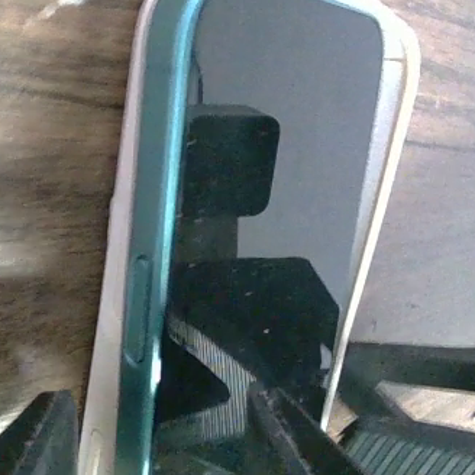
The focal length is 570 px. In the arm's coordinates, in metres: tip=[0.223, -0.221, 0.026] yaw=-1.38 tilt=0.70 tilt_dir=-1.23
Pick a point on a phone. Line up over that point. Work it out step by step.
Phone: pixel (297, 125)
Spot straight below the gripper: (142, 407)
Gap right in the picture ≈ 0.039 m
Gap up in the picture ≈ 0.044 m
Picture right, in the arm's axes = (cos(yaw), sin(yaw)) = (cos(-1.38), sin(-1.38)) = (0.190, -0.982)
Picture up, in the arm's axes = (-sin(yaw), cos(yaw)) = (0.982, 0.190)
Move = gap right × picture right + gap up × picture up = 0.039 × (0.190, -0.982) + 0.044 × (0.982, 0.190) = (0.051, -0.030) m
New position = tip + move = (0.223, -0.221) + (0.051, -0.030) = (0.274, -0.251) m
Length of the move = √(0.051² + (-0.030)²) = 0.059 m
Already lined up (within 0.02 m)? 0.059 ≥ 0.02, so no
